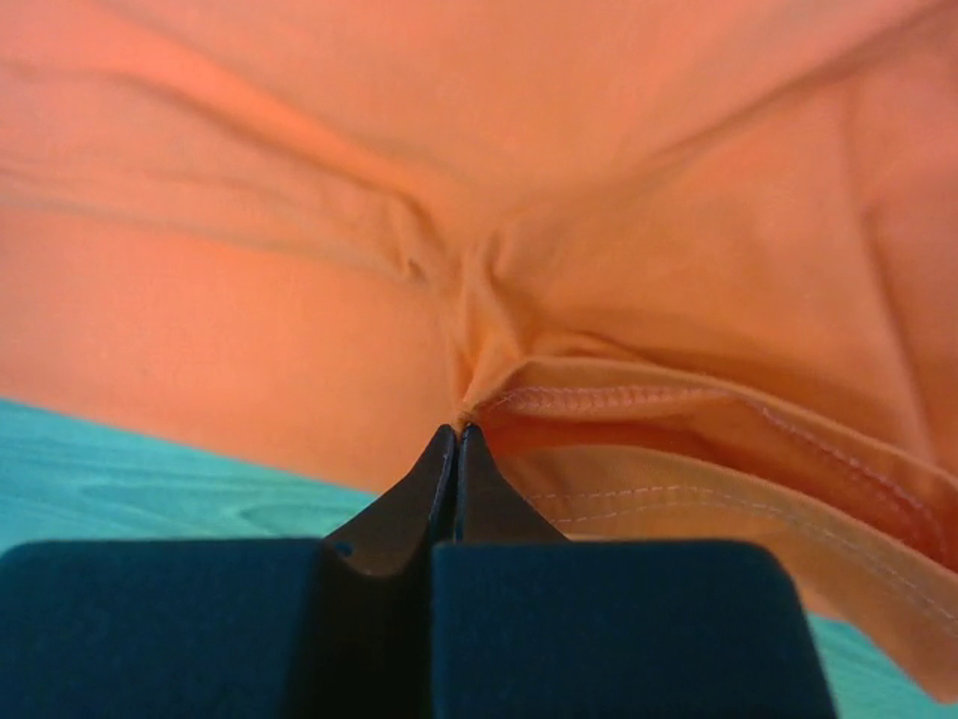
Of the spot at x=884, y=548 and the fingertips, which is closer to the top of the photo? the fingertips
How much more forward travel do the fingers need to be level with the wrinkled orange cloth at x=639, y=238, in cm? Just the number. 4.4
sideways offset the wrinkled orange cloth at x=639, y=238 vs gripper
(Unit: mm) right 48
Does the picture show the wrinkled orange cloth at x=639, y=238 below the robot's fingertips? no
